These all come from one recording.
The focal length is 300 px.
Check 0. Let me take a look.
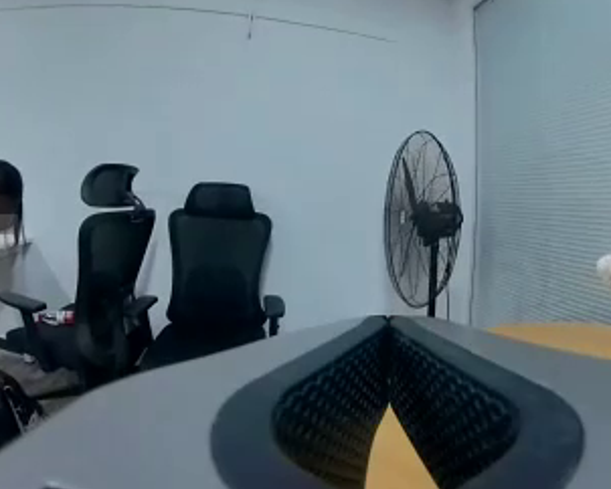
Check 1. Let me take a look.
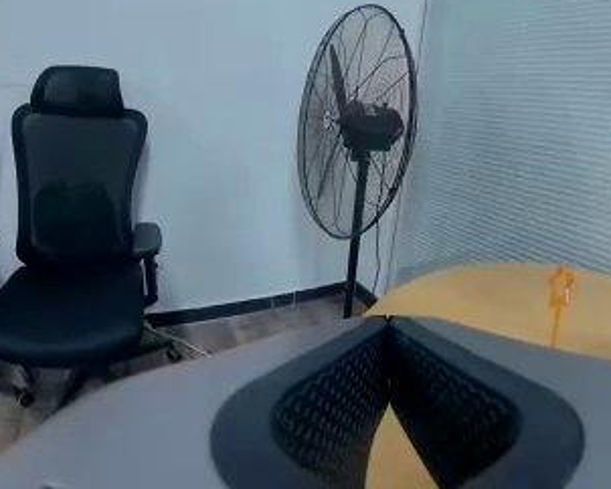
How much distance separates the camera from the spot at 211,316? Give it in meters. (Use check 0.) The spot at 211,316 sits 1.67 meters from the camera.
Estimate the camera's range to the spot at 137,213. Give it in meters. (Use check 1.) The spot at 137,213 has a depth from the camera of 1.37 meters.
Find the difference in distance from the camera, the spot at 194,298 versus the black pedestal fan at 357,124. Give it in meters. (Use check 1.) The range offset of the spot at 194,298 beyond the black pedestal fan at 357,124 is 0.70 meters.
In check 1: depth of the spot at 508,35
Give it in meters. The spot at 508,35 sits 0.80 meters from the camera.
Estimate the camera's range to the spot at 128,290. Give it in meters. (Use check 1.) The camera sees the spot at 128,290 at a depth of 1.11 meters.
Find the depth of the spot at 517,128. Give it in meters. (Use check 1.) From where the picture was taken, the spot at 517,128 is about 0.87 meters away.
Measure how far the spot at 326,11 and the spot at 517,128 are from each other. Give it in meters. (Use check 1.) Measured point to point, the spot at 326,11 and the spot at 517,128 are 1.10 meters apart.
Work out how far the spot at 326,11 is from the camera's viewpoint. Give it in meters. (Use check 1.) The spot at 326,11 lies at roughly 1.25 meters from the camera.
